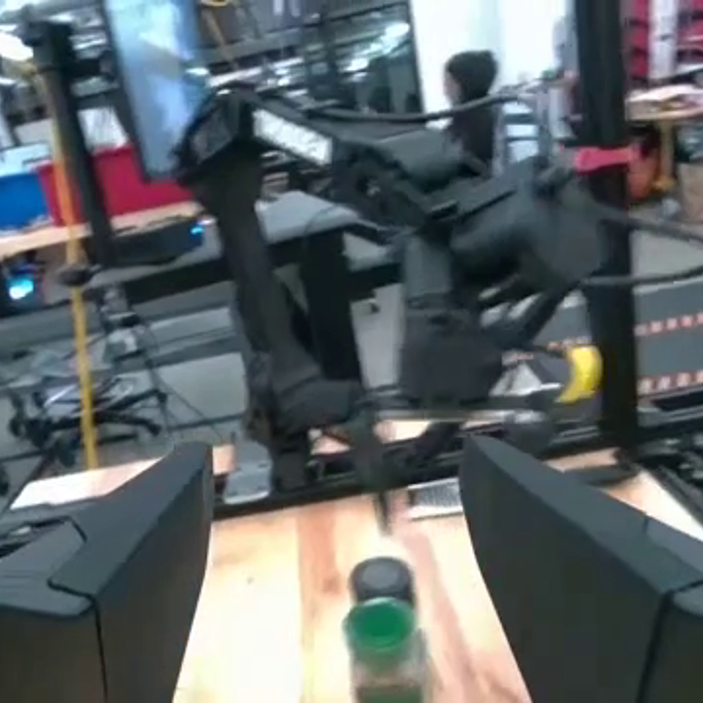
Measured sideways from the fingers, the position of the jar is 5 cm right.
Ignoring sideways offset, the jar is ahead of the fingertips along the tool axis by 19 cm.
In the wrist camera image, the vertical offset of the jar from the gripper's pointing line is 22 cm down.
